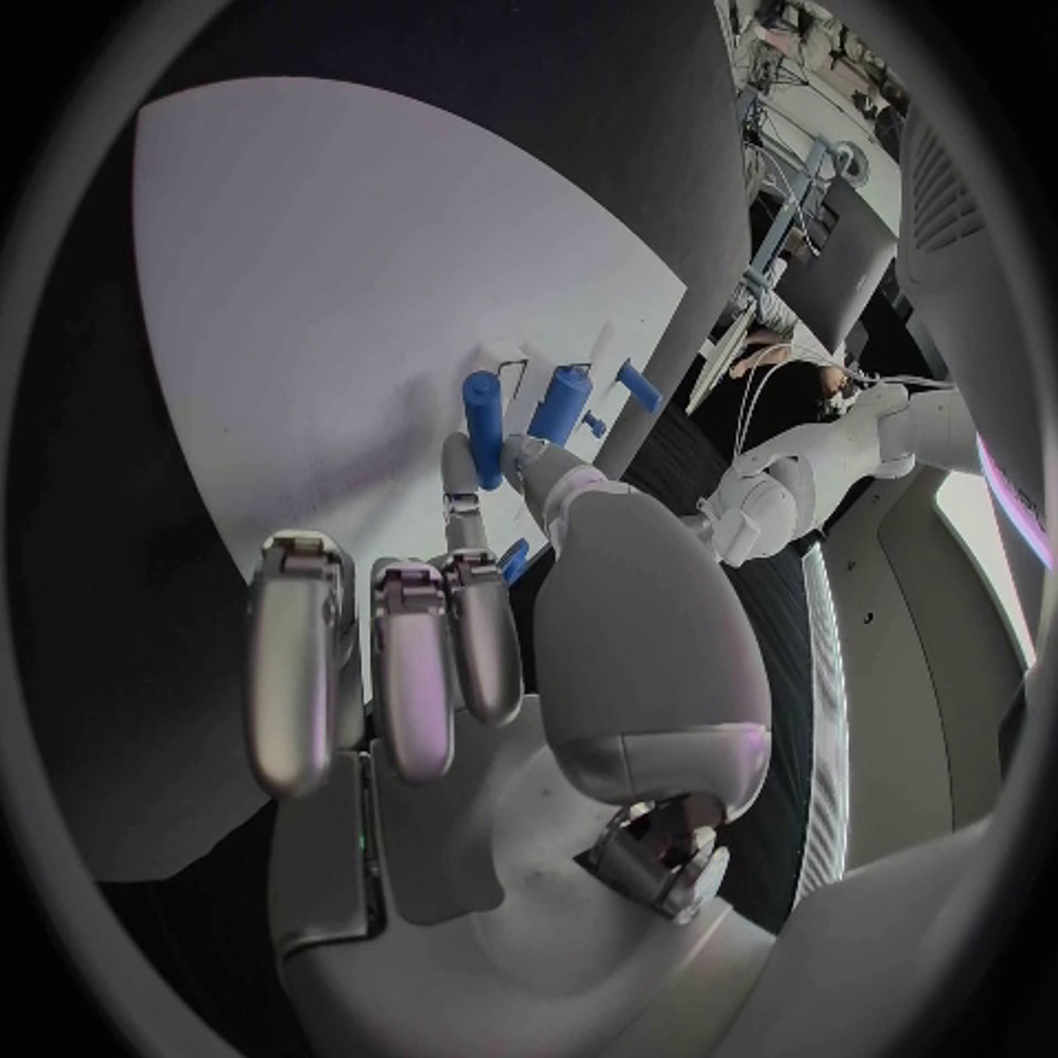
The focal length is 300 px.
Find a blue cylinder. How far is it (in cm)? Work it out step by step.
Pixel: (556, 417)
Opposite edges: (545, 397), (581, 414)
Size in the image = √((581 − 545)² + (414 − 397)²) = 40 px
Real size ≈ 2.1 cm
Distance = focal length × real size / size in the image = 300 × 2.1 / 40 = 15.8 cm
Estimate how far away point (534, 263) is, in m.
0.106
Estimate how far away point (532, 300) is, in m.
0.120
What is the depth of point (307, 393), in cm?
7.2
